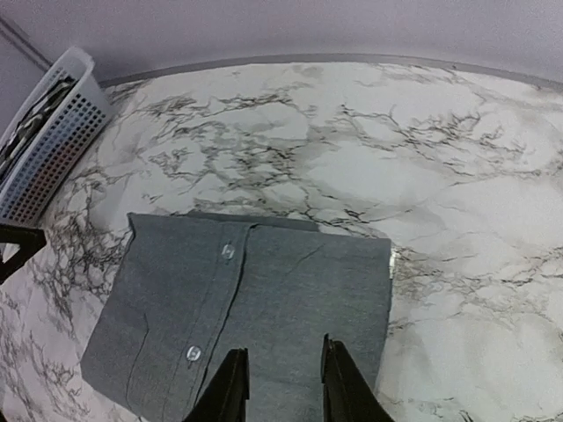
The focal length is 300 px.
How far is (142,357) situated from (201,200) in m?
0.173

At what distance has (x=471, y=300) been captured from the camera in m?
0.197

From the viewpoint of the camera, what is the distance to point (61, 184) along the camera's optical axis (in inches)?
18.04

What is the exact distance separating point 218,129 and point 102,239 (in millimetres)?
211

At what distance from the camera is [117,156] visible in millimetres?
415

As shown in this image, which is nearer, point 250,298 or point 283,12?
point 250,298

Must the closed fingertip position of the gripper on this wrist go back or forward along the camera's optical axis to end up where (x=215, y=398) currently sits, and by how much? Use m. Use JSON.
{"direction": "back", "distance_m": 0.029}

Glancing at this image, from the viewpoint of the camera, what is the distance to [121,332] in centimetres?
25.0

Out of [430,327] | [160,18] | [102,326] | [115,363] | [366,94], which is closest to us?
[430,327]

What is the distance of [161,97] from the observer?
0.432 metres

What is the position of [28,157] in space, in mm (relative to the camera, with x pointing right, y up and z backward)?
(-379, 79, -357)

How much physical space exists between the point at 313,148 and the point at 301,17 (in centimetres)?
16.9

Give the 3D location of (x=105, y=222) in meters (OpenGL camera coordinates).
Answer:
(-0.230, -0.019, -0.368)

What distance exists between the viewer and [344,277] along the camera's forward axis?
214 millimetres

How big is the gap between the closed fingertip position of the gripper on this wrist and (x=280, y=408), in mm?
128

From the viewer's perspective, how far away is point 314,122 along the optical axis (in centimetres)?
31.0

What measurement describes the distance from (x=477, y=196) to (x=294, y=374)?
21.0 centimetres

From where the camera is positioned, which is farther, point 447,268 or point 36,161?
point 36,161

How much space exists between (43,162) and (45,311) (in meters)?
0.237

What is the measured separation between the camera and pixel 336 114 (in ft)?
1.002

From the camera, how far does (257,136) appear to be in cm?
32.9

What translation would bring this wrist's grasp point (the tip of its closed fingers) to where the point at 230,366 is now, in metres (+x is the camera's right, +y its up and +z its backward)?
(-0.014, 0.006, 0.014)

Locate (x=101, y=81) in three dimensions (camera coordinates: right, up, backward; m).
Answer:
(-0.382, 0.282, -0.556)

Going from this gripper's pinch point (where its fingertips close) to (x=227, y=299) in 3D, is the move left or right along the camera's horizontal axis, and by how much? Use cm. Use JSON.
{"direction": "left", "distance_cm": 3.9}

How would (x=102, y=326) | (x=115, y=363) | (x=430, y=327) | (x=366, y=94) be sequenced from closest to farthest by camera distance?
1. (x=430, y=327)
2. (x=115, y=363)
3. (x=102, y=326)
4. (x=366, y=94)

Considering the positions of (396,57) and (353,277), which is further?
(396,57)

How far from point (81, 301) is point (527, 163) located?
1.754 feet
